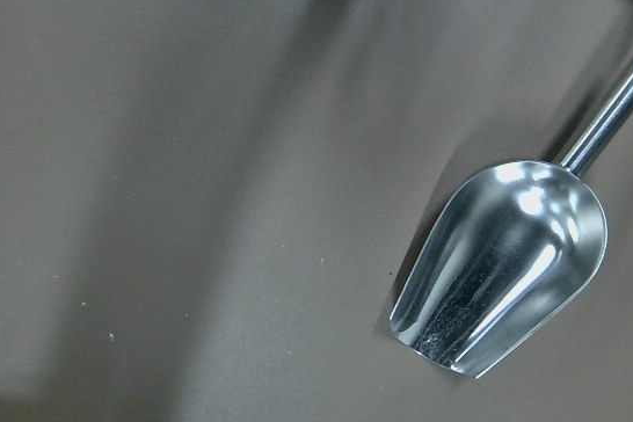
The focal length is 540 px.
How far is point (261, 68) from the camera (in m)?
0.337
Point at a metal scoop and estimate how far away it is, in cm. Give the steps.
Location: (514, 246)
Edges: (516, 161), (601, 261)
Apparent size = √((601 - 516)² + (261 - 161)²) = 131 px
Actual size ≈ 7.8 cm
Distance = focal length · actual size / apparent size = 540 · 7.8 / 131 = 32.2 cm
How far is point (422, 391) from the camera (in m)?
0.356
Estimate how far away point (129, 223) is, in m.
0.338
